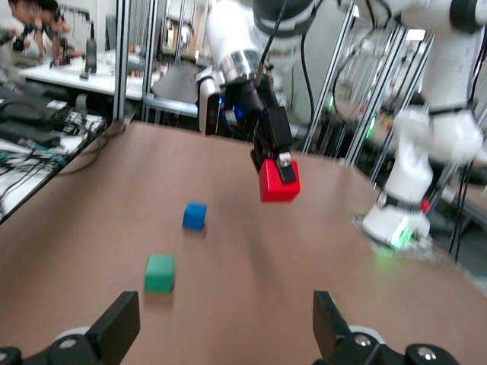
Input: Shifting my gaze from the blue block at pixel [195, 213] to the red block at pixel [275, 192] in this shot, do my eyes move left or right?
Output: right
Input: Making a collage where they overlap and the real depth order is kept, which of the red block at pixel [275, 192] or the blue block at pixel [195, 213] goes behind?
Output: the blue block
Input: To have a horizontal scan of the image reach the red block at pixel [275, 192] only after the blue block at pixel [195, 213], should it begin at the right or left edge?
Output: left
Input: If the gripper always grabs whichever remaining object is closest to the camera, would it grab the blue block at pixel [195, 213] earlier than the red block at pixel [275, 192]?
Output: no
